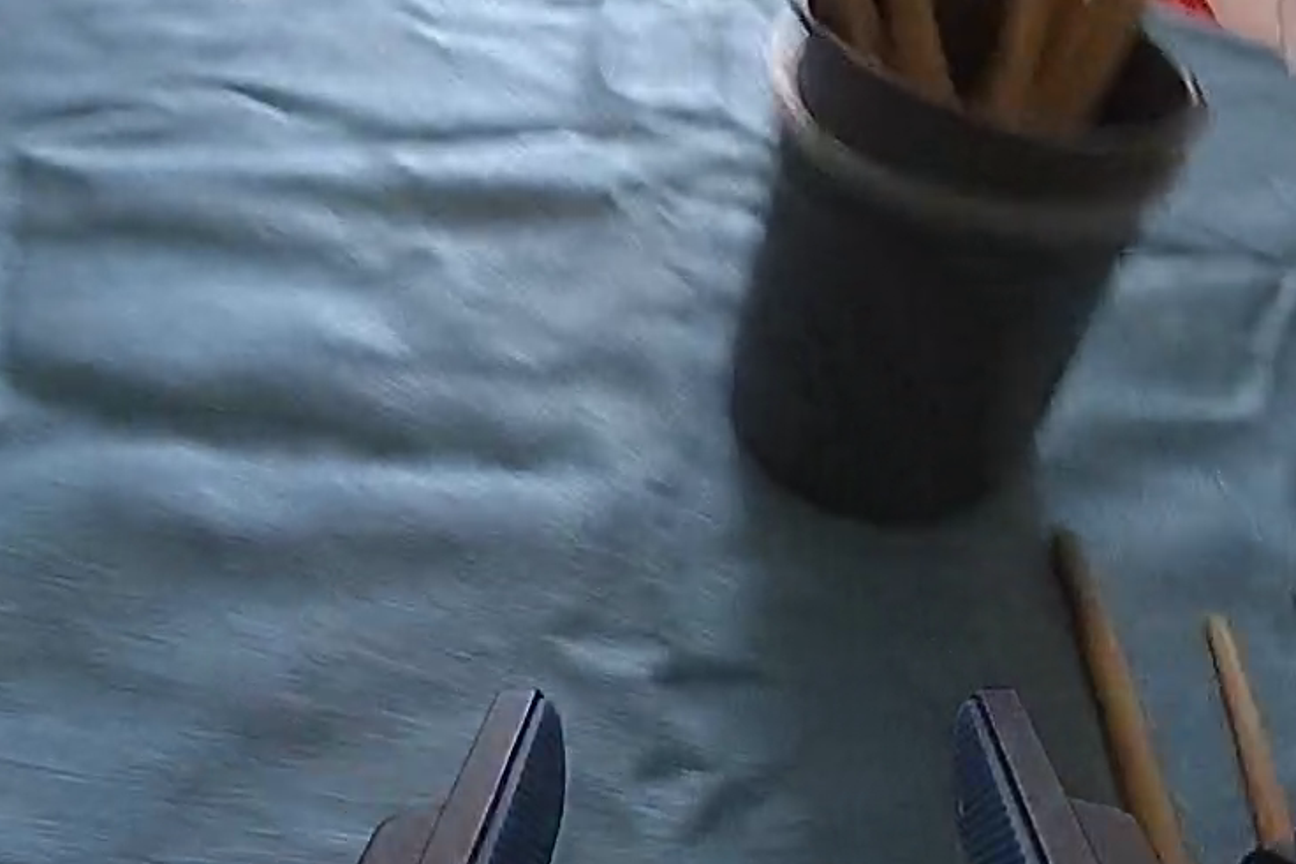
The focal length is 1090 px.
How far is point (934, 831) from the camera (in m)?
0.191
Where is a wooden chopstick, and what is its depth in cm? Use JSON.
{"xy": [1009, 87], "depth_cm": 20.9}
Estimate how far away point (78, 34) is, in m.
0.303
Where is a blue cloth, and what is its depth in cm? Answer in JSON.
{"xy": [198, 372], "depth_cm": 22.3}
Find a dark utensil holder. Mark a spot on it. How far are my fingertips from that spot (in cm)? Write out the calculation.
Where the fingertips would meet: pixel (760, 719), depth ≈ 13.1 cm
Dark utensil holder: pixel (941, 252), depth ≈ 18.3 cm
Forward = object depth − fingertip depth = 18.3 − 13.1 = 5.2 cm
Right of the fingertips ≈ 3.1 cm
Down from the fingertips ≈ -6.7 cm
Straight-line distance = √(forward² + right² + down²) = √(5.2² + 3.1² + (-6.7)²) = 9.0 cm
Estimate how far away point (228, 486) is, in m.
0.207
